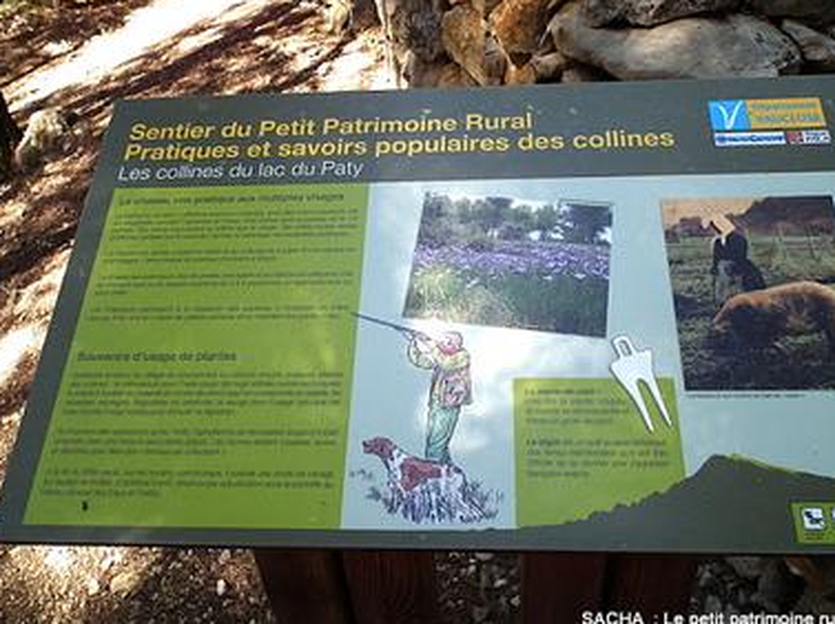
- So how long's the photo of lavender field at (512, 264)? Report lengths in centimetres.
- around 20.5 cm
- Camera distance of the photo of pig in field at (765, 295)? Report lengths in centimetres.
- Somewhere near 101.6 cm.
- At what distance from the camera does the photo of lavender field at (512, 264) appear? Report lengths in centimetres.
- About 105.6 cm from the camera.
